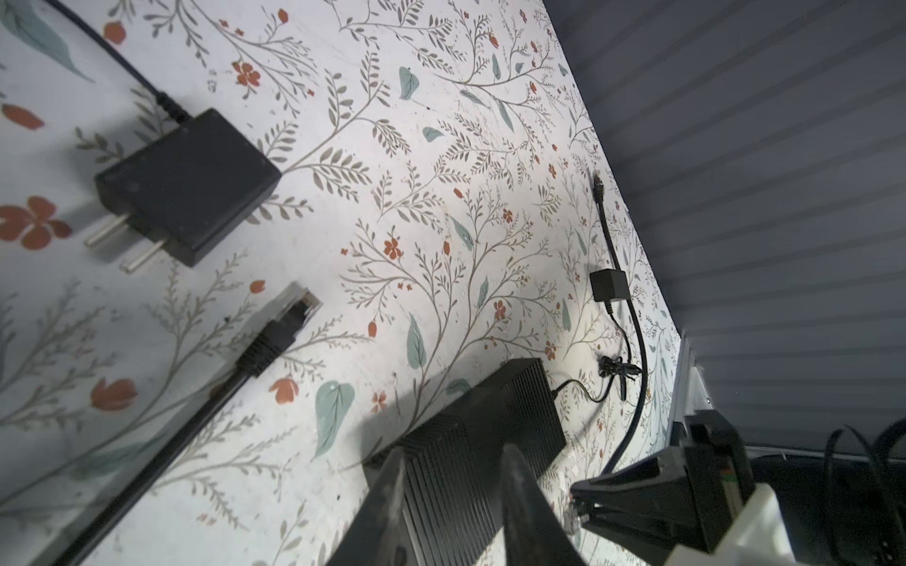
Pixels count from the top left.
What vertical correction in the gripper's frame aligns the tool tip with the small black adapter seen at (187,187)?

Up by 64 millimeters

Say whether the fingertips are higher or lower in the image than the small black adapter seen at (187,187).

Lower

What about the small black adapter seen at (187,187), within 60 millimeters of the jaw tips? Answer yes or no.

No

